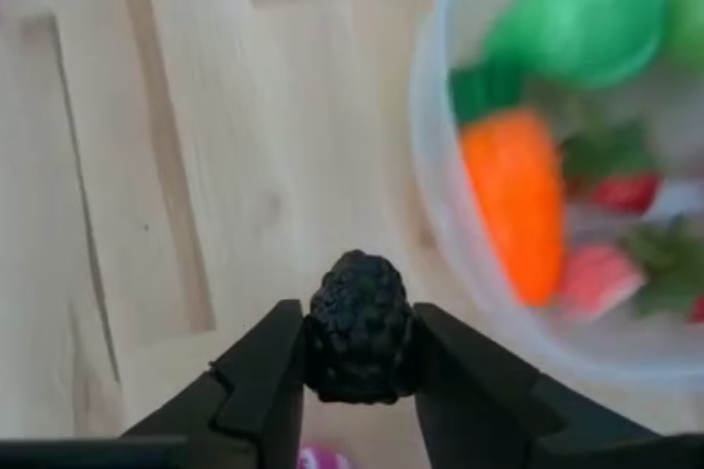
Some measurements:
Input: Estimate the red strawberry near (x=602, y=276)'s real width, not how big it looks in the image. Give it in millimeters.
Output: 29 mm
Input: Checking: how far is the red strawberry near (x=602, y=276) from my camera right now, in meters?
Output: 0.194 m
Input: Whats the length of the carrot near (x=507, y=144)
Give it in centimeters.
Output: 6.5 cm
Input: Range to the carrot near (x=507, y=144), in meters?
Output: 0.191 m
